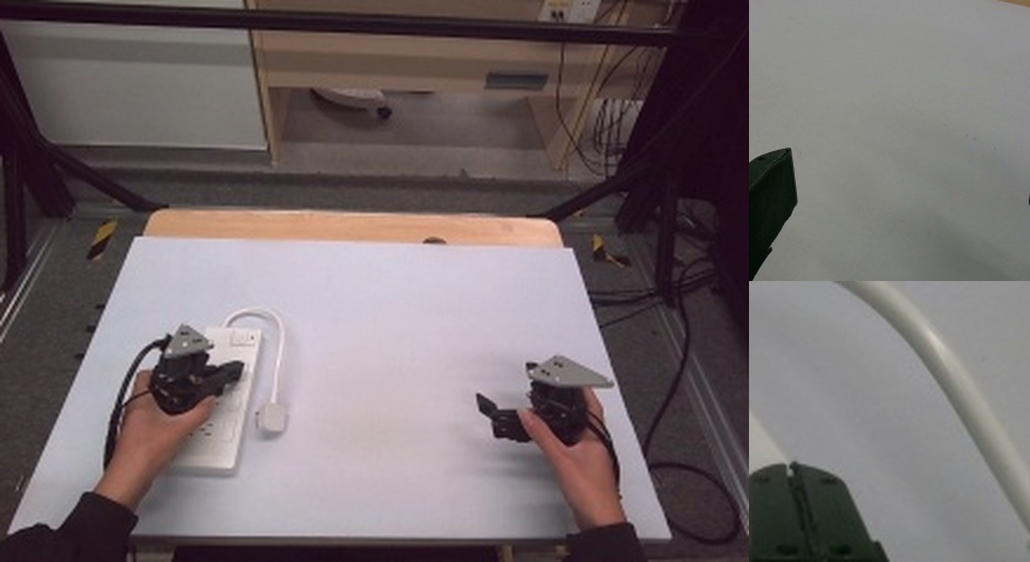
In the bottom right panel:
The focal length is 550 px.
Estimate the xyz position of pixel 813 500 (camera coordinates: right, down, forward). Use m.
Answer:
(-0.013, 0.013, 0.091)

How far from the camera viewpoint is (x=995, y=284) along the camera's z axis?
9.30 inches

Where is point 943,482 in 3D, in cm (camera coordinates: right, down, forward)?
(1.5, 1.8, 16.8)

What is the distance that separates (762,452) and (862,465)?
0.142 ft

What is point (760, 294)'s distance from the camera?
196 millimetres

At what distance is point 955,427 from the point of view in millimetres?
183

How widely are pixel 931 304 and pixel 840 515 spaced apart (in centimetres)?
14.4

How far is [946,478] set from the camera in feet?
0.557

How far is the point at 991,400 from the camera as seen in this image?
0.642 ft

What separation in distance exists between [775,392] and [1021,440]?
3.09 inches

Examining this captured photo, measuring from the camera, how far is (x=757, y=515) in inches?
3.32

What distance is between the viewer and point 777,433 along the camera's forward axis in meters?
0.161

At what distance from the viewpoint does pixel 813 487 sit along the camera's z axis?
0.095 m

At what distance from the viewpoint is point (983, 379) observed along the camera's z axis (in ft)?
0.658

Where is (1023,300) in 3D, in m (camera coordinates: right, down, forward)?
(0.048, -0.045, 0.235)
